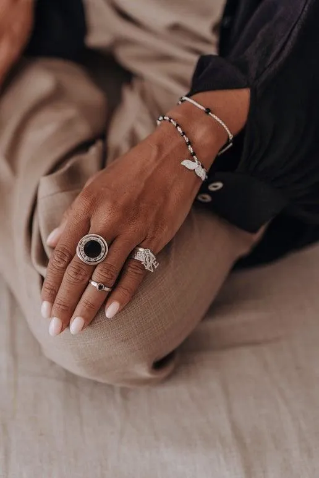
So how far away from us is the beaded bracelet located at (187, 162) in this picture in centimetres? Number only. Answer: 61.1
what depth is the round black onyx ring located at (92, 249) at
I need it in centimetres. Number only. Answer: 57.9
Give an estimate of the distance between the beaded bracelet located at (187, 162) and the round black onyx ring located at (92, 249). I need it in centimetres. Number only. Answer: 10.3
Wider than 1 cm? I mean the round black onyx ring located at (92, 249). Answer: Yes
